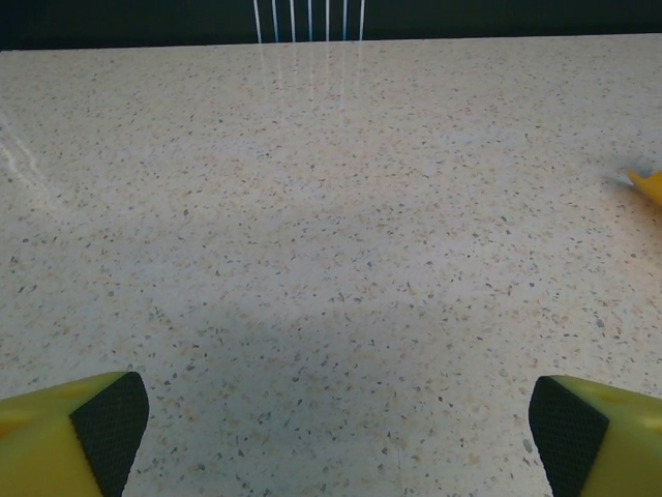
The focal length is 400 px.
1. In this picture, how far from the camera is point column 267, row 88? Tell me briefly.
Looks like 37.1 centimeters.
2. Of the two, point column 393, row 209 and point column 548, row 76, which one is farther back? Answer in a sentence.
Point column 548, row 76 lies farther out.
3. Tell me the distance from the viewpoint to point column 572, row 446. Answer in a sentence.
The camera is 7.7 centimeters from point column 572, row 446.
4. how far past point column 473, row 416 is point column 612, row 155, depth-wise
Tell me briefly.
Roughly 12.5 centimeters.
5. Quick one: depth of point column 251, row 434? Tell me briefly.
Close to 18.2 centimeters.
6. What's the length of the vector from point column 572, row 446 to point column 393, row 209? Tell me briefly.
20.6 centimeters or so.
